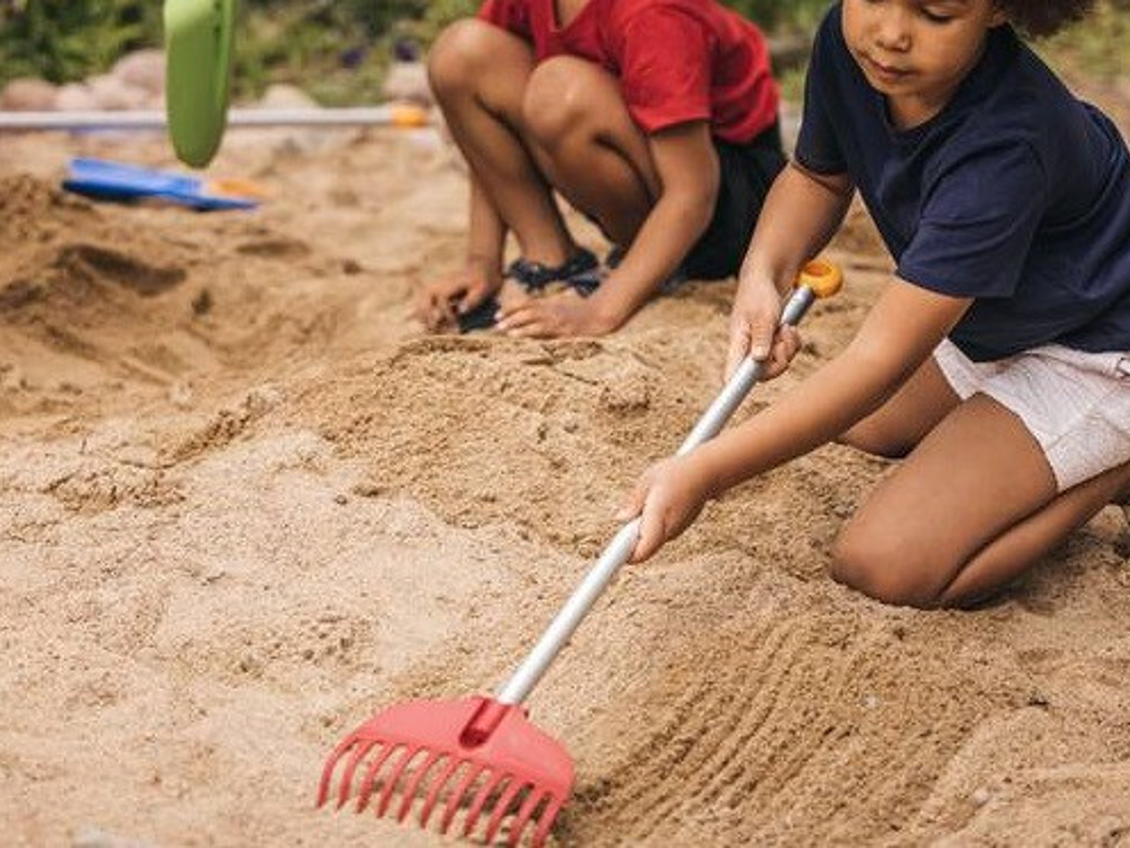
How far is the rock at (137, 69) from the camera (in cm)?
547.3
